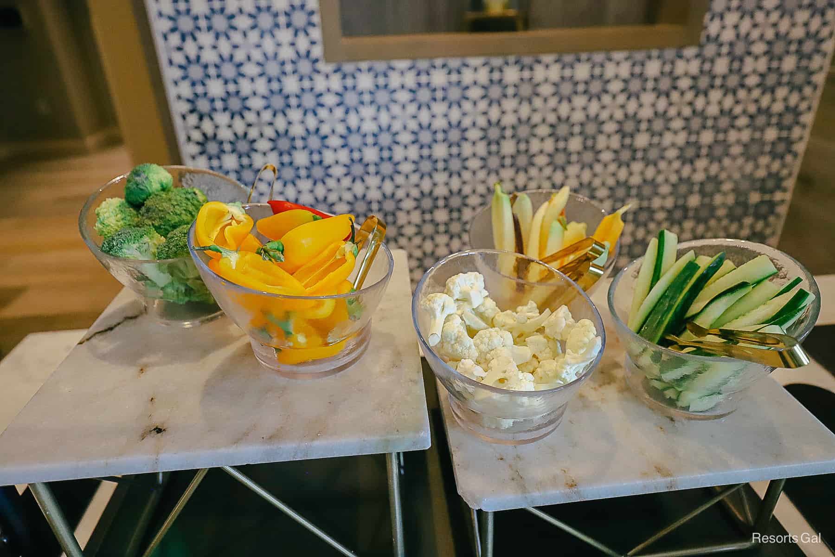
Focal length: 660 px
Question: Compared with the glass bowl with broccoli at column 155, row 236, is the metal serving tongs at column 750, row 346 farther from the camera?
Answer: No

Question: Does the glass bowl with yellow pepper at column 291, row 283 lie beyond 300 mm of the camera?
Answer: Yes

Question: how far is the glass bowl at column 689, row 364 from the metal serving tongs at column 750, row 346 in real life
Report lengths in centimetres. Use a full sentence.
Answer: The vector from the metal serving tongs at column 750, row 346 to the glass bowl at column 689, row 364 has a length of 6 cm.

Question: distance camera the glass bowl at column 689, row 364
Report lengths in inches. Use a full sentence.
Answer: Relative to the camera, the glass bowl at column 689, row 364 sits at a depth of 27 in.

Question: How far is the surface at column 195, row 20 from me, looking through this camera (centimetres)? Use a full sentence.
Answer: The surface at column 195, row 20 sits 114 cm from the camera.

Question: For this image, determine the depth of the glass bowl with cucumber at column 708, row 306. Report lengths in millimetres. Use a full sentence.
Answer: Along the camera's viewing axis, the glass bowl with cucumber at column 708, row 306 is 725 mm out.

